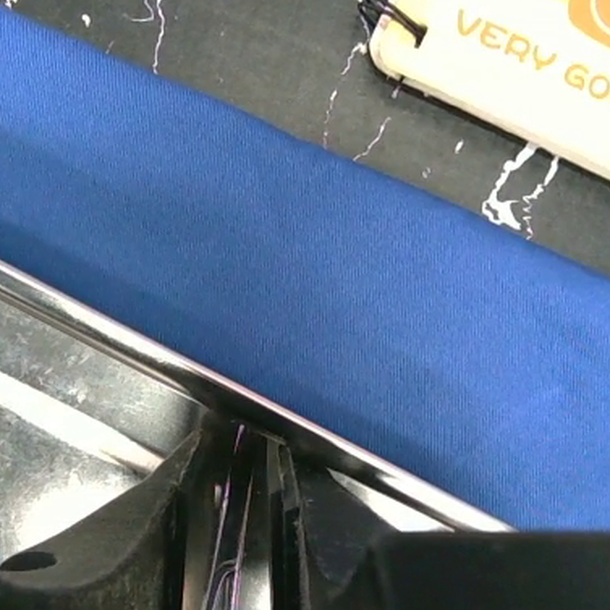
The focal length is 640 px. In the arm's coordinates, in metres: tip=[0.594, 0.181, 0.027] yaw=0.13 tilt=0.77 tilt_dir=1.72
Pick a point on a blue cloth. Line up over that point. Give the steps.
Blue cloth: pixel (552, 395)
Where the gripper would land: (240, 439)
Gap right in the image ≈ 0.073 m
Gap up in the image ≈ 0.011 m
Image right, in the arm's axes = (cos(yaw), sin(yaw)) = (cos(0.13), sin(0.13)) = (0.992, 0.130)
Image up, in the arm's axes = (-sin(yaw), cos(yaw)) = (-0.130, 0.992)
Move = gap right × image right + gap up × image up = 0.073 × (0.992, 0.130) + 0.011 × (-0.130, 0.992) = (0.071, 0.020) m
New position = tip + move = (0.594, 0.181) + (0.071, 0.020) = (0.665, 0.201) m
Distance to move = √(0.071² + 0.020²) = 0.074 m
Lined up before the move (within 0.02 m)? 0.074 ≥ 0.02, so no
